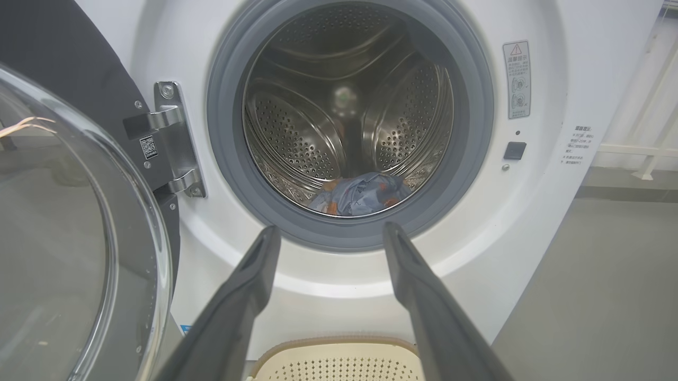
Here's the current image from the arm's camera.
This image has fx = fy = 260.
extra depth of the surface at [534, 250] over the surface at [252, 20]: 11.4 cm
viewer distance to the surface at [606, 288]: 65.3 cm
farther from lens, the surface at [514, 227] or the surface at [256, 32]: The surface at [514, 227]
viewer distance to the surface at [185, 76]: 25.5 cm
estimated depth of the surface at [70, 257]: 17.5 cm
